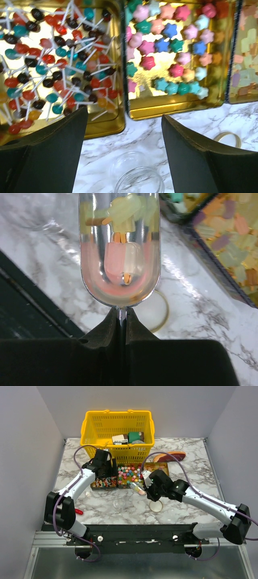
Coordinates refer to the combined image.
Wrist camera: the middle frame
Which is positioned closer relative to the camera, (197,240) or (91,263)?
(91,263)

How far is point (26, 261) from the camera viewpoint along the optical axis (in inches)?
10.74

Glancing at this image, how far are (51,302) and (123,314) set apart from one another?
21.8cm

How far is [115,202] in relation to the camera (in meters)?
0.103

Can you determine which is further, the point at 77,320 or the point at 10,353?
the point at 77,320

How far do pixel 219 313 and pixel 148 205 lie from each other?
25.1 cm

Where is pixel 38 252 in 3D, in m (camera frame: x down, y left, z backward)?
(-0.065, 0.156, -0.269)

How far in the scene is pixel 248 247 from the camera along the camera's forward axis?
0.249 meters

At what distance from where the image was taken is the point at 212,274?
0.881 feet

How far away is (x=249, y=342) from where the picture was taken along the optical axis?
0.967ft

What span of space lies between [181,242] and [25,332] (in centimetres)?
33.0

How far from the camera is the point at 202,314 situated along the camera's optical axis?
285 mm

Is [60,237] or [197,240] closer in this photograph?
[197,240]

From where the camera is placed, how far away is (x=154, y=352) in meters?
0.033

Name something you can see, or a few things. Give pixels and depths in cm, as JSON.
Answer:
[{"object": "shiny scoop", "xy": [119, 253], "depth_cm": 10.9}]

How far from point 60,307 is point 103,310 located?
8.1cm

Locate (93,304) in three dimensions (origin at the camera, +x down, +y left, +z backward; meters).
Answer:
(0.026, 0.066, -0.287)

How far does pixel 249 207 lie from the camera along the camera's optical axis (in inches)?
9.31
